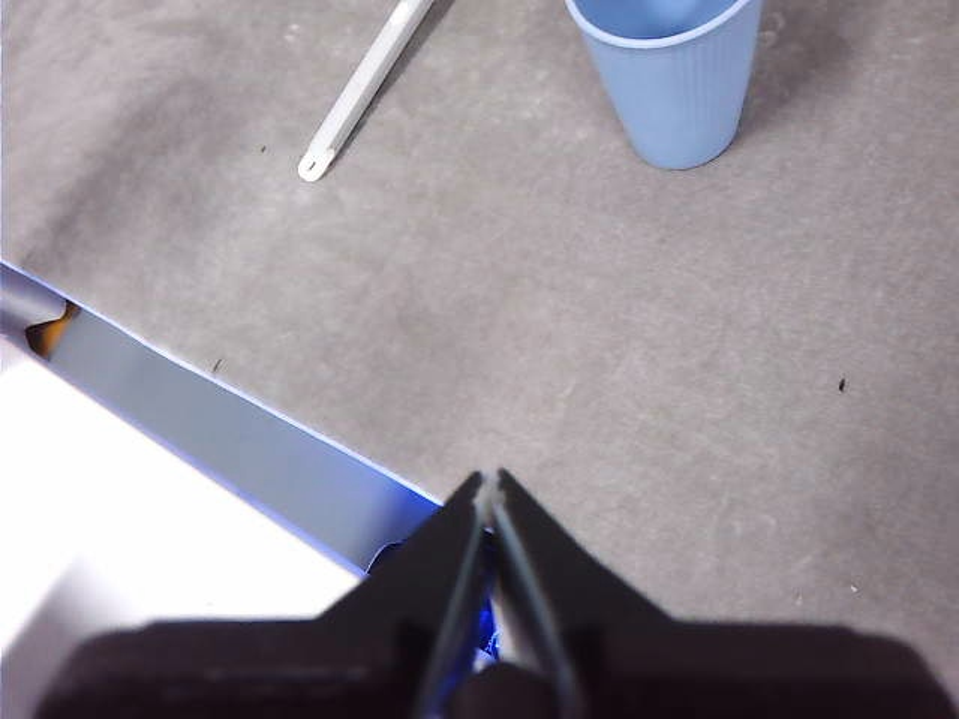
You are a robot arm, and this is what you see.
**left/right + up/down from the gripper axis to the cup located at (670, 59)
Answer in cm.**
right by 7 cm / up by 9 cm

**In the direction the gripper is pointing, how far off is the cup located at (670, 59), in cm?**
approx. 18 cm

